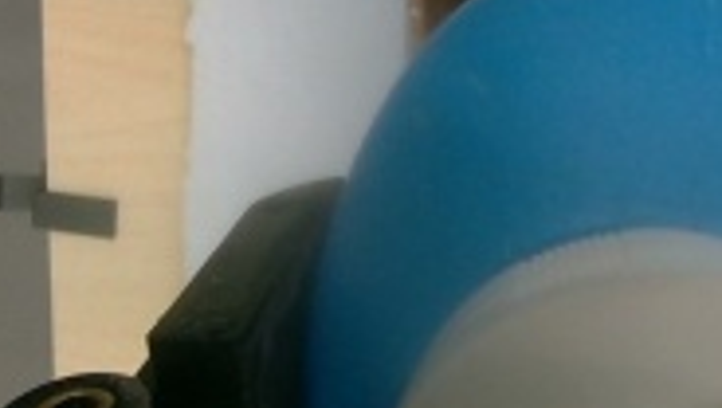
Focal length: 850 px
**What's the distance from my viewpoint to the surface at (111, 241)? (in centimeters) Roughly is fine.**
48 cm

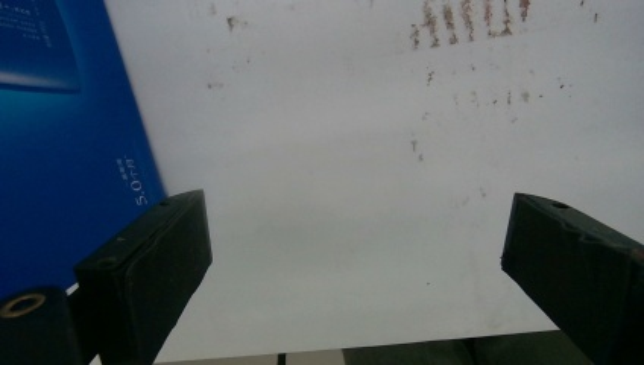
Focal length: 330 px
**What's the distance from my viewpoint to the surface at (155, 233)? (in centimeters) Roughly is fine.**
7 cm

